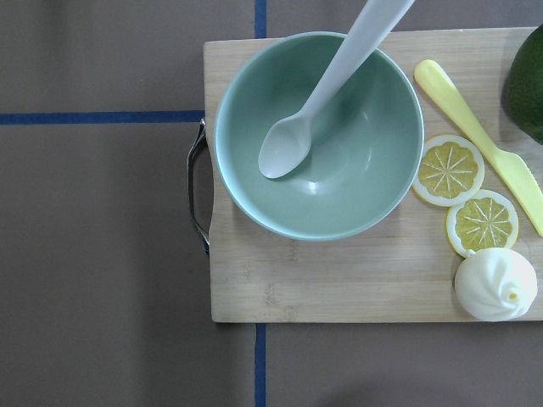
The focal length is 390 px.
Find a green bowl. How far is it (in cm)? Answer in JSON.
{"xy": [364, 170], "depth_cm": 29.2}
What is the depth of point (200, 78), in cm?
34.5
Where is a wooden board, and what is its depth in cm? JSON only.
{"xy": [297, 288], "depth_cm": 33.3}
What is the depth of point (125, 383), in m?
0.362
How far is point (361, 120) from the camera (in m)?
0.295
